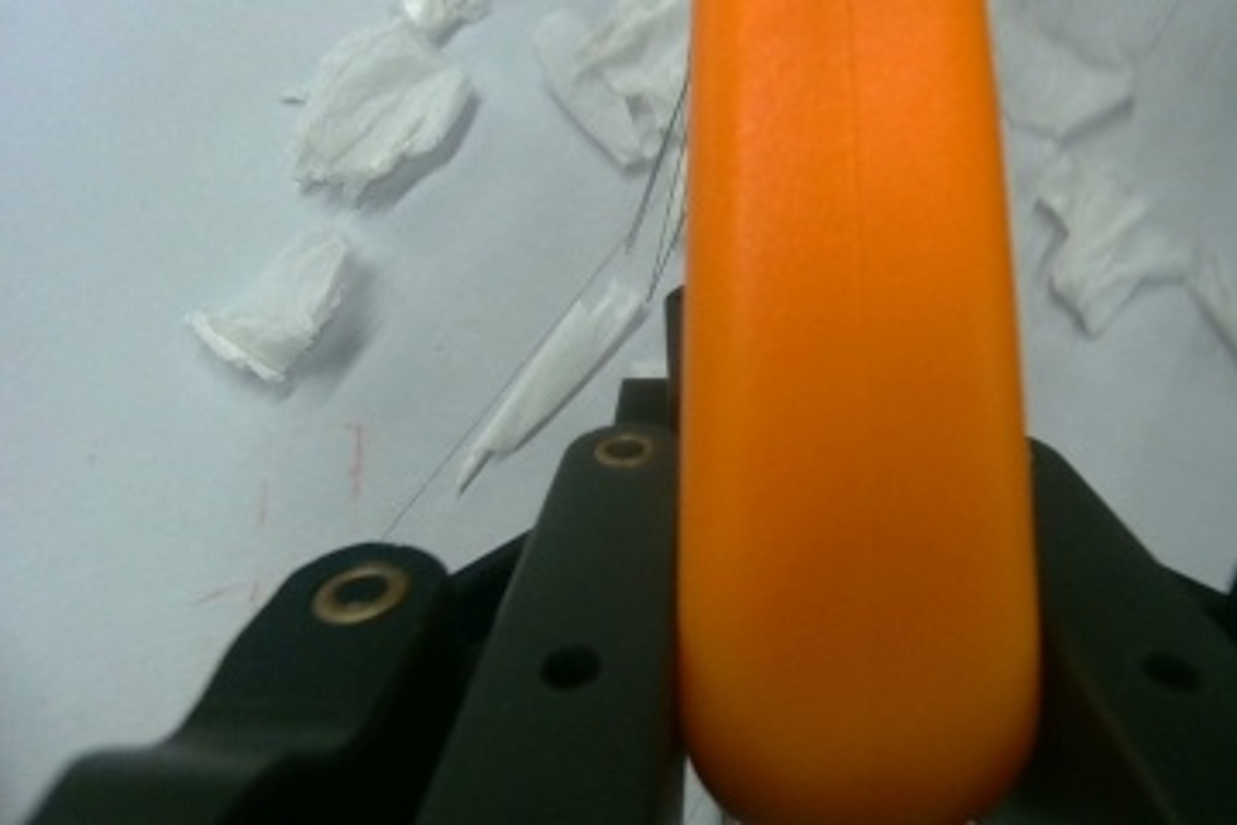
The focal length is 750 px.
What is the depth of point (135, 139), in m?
0.21
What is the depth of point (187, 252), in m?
0.20
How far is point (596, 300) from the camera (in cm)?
19.2
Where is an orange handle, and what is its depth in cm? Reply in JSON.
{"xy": [860, 658], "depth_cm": 5.9}
